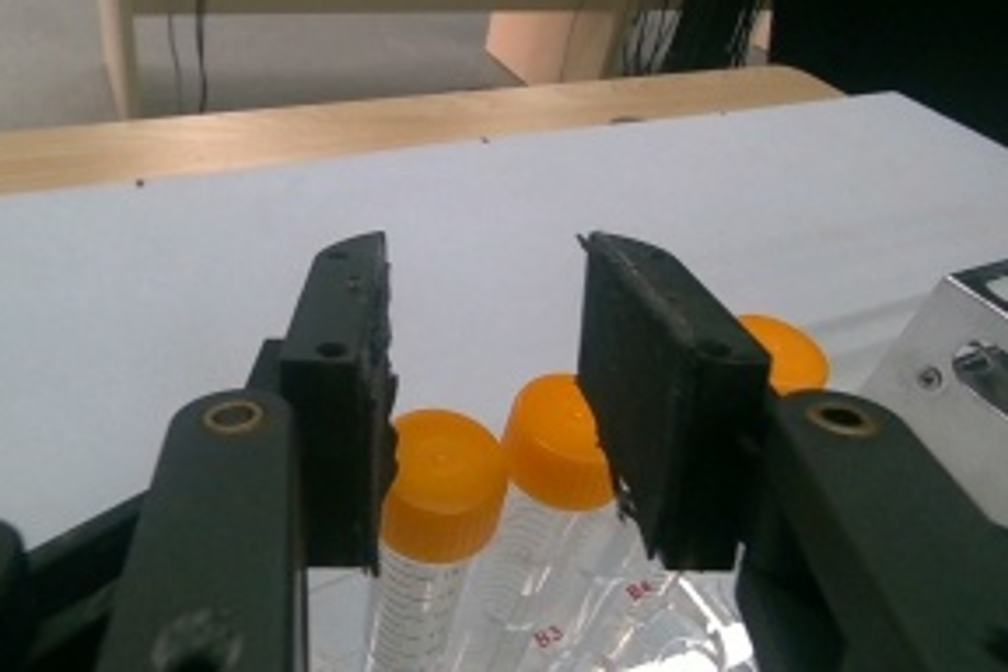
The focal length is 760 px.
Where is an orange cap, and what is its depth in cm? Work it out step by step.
Location: (442, 502)
Opposite edges: (433, 563), (458, 414)
Span in the image = √((458 - 433)² + (563 - 414)²) = 151 px
Physical span ≈ 1.9 cm
Depth = focal length × physical span / span in the image = 760 × 1.9 / 151 = 9.6 cm
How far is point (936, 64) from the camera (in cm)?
116.4
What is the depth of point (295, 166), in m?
0.405
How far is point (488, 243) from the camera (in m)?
0.370
